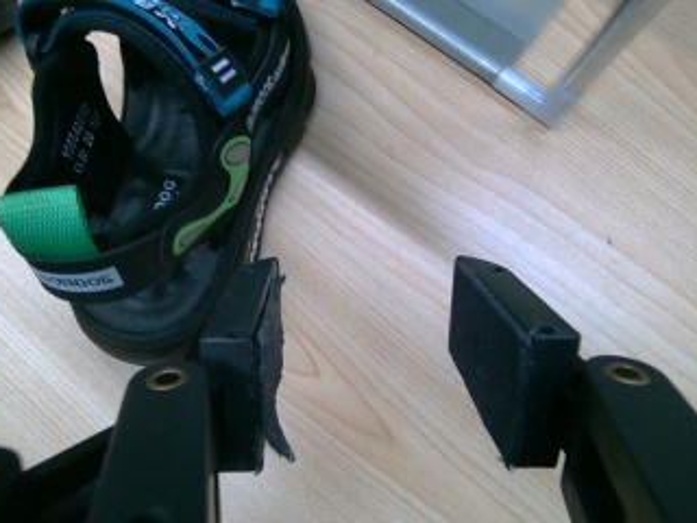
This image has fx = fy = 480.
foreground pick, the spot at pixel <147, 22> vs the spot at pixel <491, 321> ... the spot at pixel <491, 321>
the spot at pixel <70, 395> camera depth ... 19.5 centimetres
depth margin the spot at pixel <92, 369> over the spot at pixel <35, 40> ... 5.5 centimetres
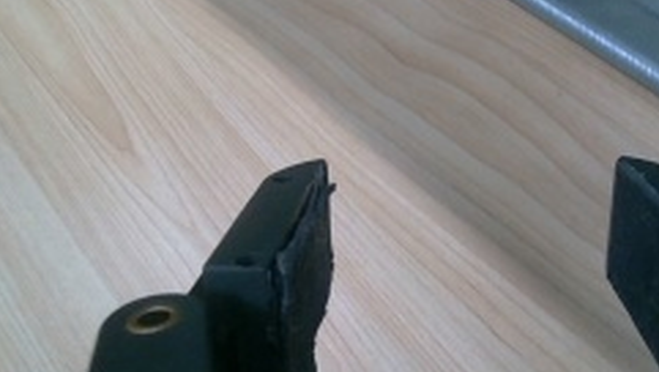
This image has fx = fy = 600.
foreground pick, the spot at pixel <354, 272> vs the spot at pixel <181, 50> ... the spot at pixel <354, 272>
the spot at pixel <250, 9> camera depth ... 27.8 centimetres
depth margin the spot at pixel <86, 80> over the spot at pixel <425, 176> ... 6.9 centimetres
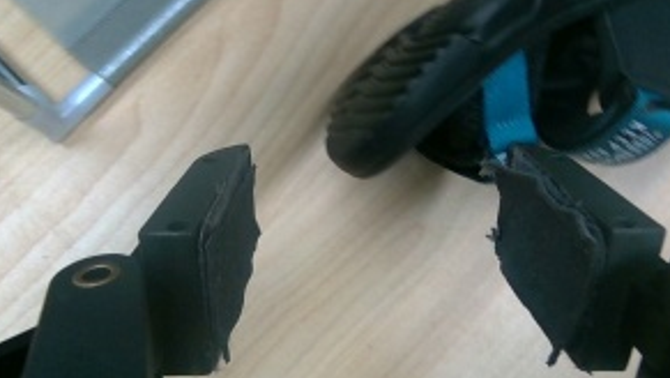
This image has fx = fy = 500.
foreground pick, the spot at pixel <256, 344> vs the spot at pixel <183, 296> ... the spot at pixel <183, 296>
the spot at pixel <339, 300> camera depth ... 21.1 centimetres
